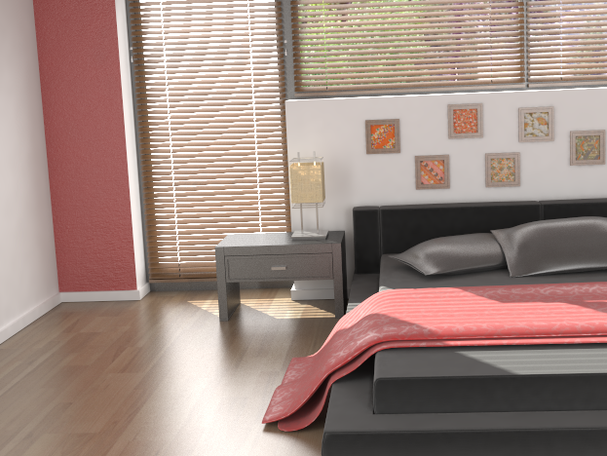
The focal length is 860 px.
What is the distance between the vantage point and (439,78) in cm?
523

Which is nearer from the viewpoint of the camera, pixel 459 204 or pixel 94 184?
pixel 459 204

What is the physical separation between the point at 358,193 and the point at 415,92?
75 centimetres

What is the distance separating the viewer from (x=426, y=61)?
5217mm

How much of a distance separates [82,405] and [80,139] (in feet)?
7.00

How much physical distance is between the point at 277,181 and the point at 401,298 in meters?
1.82

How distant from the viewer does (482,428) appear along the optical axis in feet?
9.06

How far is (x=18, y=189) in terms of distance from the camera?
196 inches

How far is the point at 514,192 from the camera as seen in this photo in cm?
503

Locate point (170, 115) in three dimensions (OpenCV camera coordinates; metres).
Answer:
(-0.84, -0.71, 5.45)

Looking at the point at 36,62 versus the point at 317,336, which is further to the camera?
the point at 36,62

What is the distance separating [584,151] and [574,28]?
798 mm

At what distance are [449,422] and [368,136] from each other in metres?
2.52

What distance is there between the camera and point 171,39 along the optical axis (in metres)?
5.34

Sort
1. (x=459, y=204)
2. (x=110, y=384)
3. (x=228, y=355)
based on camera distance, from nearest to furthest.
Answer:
(x=110, y=384) < (x=228, y=355) < (x=459, y=204)

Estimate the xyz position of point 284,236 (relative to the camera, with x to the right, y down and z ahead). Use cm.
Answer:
(-11, 5, 504)

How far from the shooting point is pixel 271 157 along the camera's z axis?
5427 mm

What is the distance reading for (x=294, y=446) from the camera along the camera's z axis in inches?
124

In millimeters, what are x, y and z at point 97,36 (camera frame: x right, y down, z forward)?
(-1232, -1150, 5218)

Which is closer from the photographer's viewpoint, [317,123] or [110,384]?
[110,384]

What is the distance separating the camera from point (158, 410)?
3591 millimetres

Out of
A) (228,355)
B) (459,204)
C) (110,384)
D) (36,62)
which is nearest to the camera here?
(110,384)

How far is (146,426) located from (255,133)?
2.41 meters
